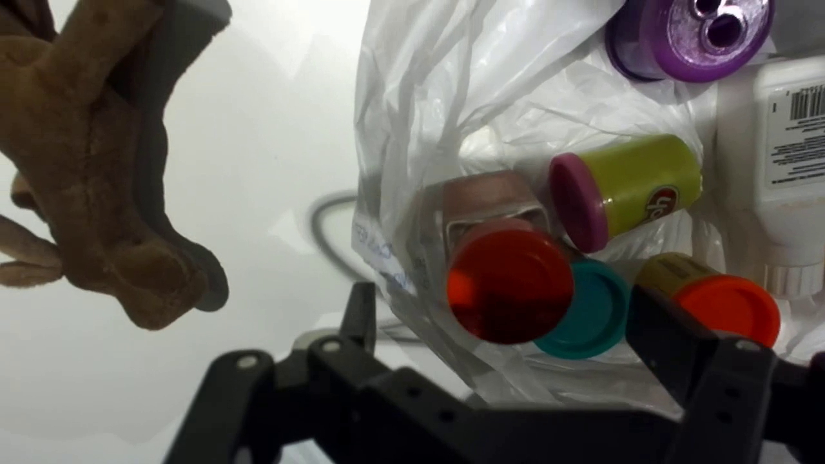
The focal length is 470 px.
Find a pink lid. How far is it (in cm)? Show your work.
Position in the image: (579, 203)
Endpoints: (559, 155), (597, 250)
Span in pixels = √((597 − 559)² + (250 − 155)²) = 102 px
Real span ≈ 4.9 cm
Distance from the camera = focal length × real span ÷ span in pixels = 470 × 4.9 ÷ 102 = 22.6 cm
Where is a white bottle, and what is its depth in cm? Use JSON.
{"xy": [789, 162], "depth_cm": 21.2}
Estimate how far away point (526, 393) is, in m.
0.222
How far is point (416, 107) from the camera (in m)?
0.194
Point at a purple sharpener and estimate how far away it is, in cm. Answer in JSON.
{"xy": [702, 35], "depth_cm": 17.8}
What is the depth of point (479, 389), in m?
0.207
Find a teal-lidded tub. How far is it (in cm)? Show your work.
Position in the image: (582, 316)
Endpoints: (569, 359), (612, 269)
Span in pixels = √((612 − 569)² + (359 − 269)²) = 100 px
Real span ≈ 4.8 cm
Distance from the camera = focal length × real span ÷ span in pixels = 470 × 4.8 ÷ 100 = 22.6 cm
